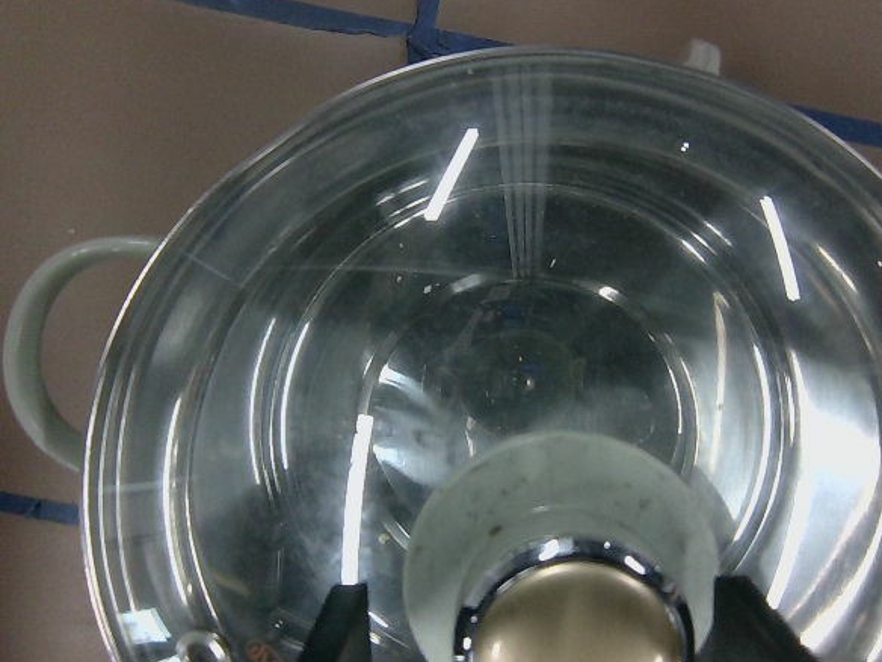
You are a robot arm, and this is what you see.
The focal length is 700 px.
Operator: Which direction should the metallic knob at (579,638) be nudged, left or right, to bring it sideways toward the lid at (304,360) in the picture?
Robot: Left
Operator: Scanning the photo from the right edge inward, does the lid show up earlier than the metallic knob?
Robot: No
Operator: If the two objects were slid sideways until they lined up along the camera's line of sight, which would block the other from view, the lid or the metallic knob?
Robot: The metallic knob
